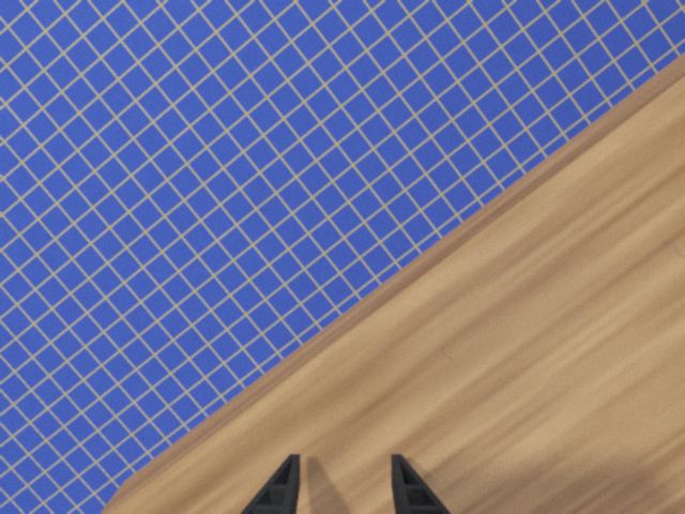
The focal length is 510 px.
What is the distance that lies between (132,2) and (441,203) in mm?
559

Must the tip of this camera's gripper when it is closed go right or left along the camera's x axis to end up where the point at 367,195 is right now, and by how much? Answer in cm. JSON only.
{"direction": "right", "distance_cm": 3.9}

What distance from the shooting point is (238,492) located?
0.465ft

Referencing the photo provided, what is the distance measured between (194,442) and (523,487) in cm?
9.4

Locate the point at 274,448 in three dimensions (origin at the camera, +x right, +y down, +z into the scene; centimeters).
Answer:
(-1.9, 5.2, 14.0)

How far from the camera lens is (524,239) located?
0.431ft

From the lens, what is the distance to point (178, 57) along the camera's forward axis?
2.544ft

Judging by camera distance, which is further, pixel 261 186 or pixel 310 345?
pixel 261 186

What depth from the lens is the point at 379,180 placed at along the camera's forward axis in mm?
797

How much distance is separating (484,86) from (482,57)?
42 mm

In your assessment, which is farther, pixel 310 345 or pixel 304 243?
pixel 304 243

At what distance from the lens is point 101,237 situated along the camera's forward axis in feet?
2.67

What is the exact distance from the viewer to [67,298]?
82.7 cm

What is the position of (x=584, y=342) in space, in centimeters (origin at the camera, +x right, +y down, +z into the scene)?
(6.4, 2.3, 13.5)

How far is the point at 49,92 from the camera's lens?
0.78 m

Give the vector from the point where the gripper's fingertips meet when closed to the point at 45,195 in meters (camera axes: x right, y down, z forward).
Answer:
(-0.470, -0.151, 0.675)

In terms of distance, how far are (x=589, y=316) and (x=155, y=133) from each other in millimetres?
775

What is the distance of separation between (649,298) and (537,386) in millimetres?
37

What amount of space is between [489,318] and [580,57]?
77.8cm

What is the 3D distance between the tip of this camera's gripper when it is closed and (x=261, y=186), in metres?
0.70

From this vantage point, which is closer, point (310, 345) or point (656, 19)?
point (310, 345)

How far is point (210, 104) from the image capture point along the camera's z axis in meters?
0.78

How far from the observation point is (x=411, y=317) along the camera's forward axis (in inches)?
5.30

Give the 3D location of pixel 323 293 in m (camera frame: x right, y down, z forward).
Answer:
(-0.030, 0.059, 0.822)
